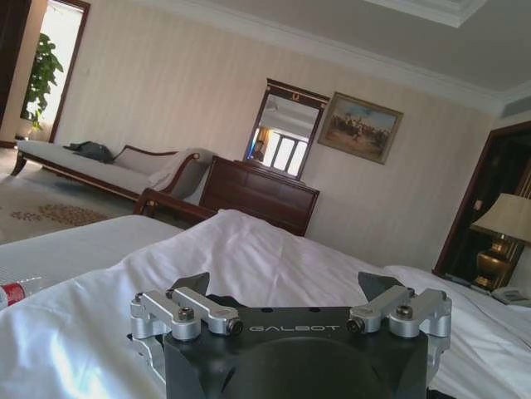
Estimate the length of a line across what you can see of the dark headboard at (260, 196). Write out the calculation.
Actual size ≈ 111.8 cm
Opposite edges: (207, 180), (311, 211)
Apparent size = sqrt((311 - 207)^2 + (211 - 180)^2) = 109 px
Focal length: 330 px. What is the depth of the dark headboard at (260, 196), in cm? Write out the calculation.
Distance from the camera = focal length * actual size / apparent size = 330 * 111.8 / 109 = 338.5 cm
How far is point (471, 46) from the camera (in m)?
2.82
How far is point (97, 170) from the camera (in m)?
3.28
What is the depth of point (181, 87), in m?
3.81
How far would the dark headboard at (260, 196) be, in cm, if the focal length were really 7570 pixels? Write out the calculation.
Distance from the camera = focal length * actual size / apparent size = 7570 * 111.8 / 109 = 7764.5 cm
